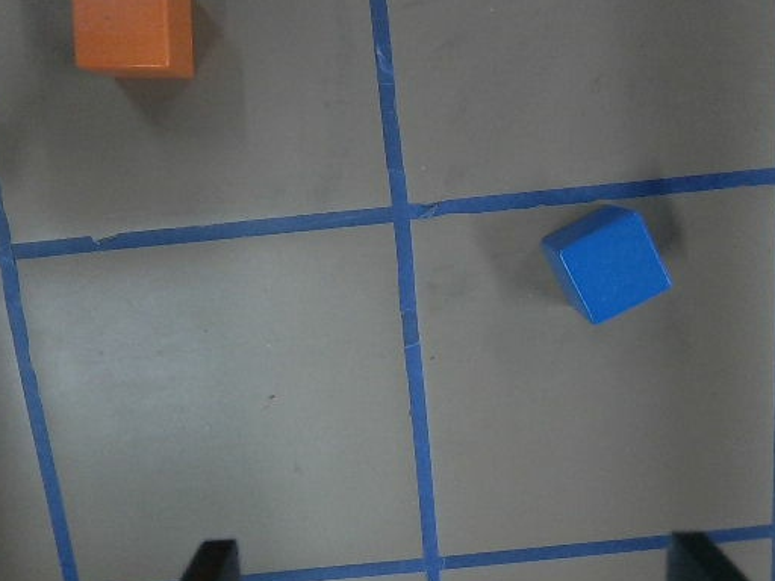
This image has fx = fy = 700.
the blue block at [603, 256] horizontal side vs hand: right
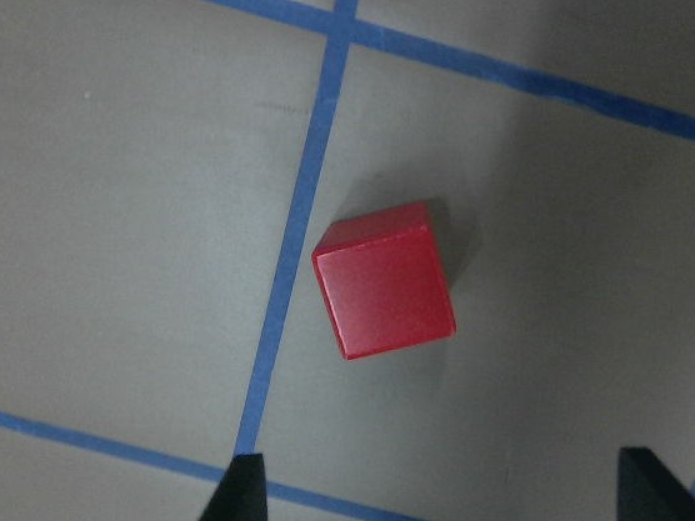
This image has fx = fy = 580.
the red block at [376, 260] horizontal side vs hand: left
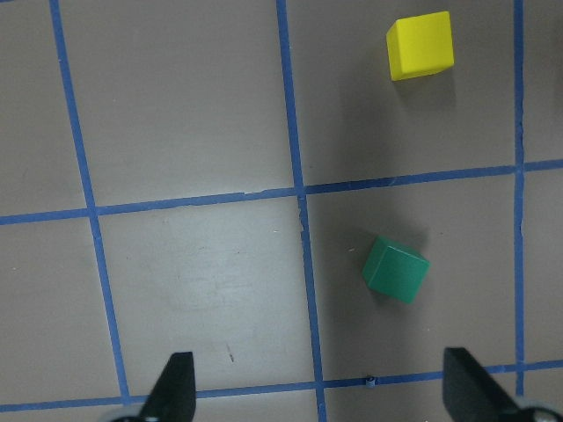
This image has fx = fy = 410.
the yellow cube at [419, 40] horizontal side vs hand: right
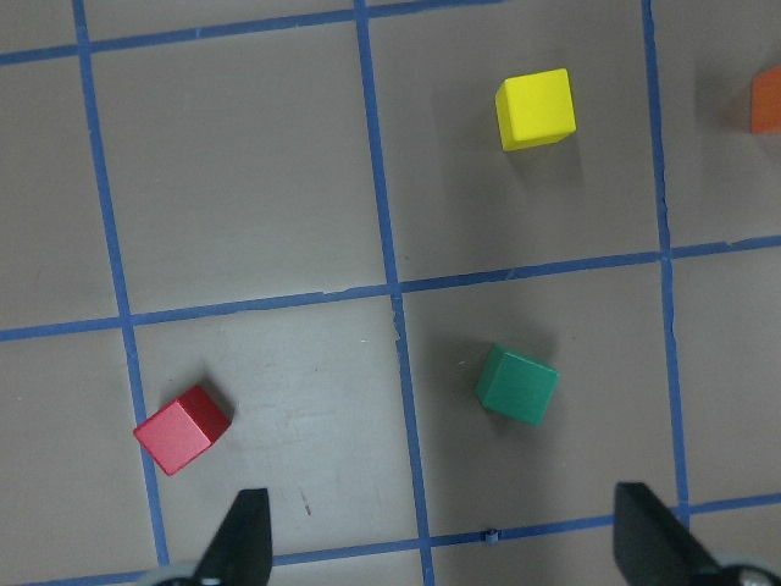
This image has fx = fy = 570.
the red block at [186, 427] horizontal side vs hand: left
